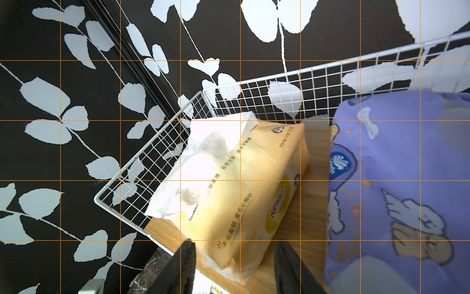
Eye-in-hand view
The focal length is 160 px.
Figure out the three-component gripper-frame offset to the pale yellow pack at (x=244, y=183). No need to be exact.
1 cm to the right, then 2 cm up, then 3 cm forward
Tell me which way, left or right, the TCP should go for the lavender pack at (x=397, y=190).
Right
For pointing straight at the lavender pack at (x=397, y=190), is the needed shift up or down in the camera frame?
Up
